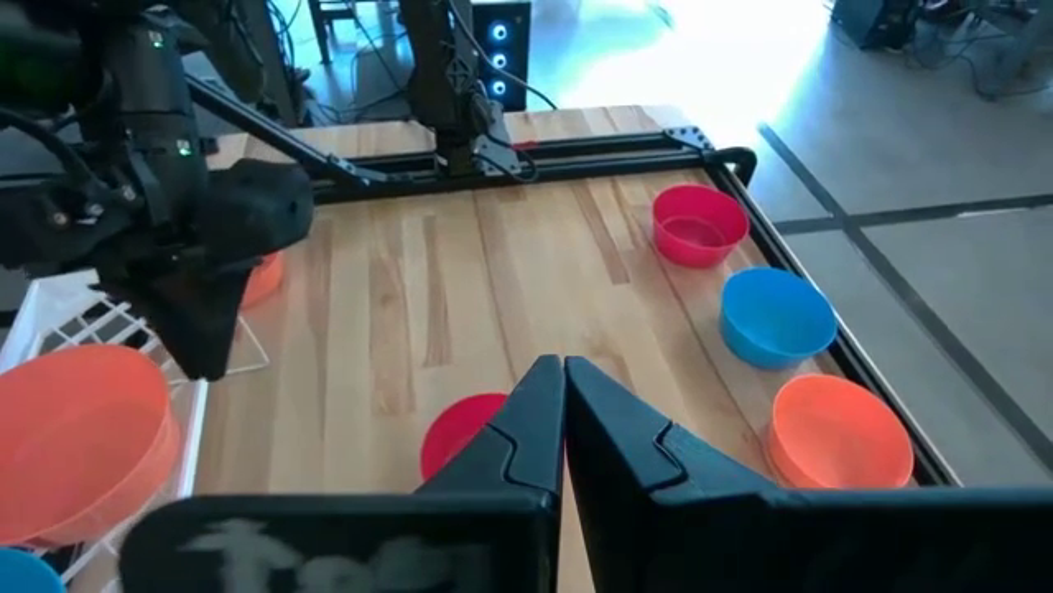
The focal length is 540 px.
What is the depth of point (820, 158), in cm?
241.5
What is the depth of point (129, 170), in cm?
27.3
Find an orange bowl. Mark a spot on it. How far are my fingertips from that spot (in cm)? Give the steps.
Where the fingertips would meet: pixel (576, 385), depth ≈ 10.9 cm
Orange bowl: pixel (839, 442), depth ≈ 50.6 cm
Forward = object depth − fingertip depth = 50.6 − 10.9 = 39.7 cm
Right of the fingertips ≈ 28.9 cm
Down from the fingertips ≈ 12.2 cm
Straight-line distance = √(forward² + right² + down²) = √(39.7² + 28.9² + 12.2²) = 50.6 cm
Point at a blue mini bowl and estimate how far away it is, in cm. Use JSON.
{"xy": [777, 313], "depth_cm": 60.3}
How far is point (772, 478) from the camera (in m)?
0.49
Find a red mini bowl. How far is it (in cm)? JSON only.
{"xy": [700, 216], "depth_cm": 70.8}
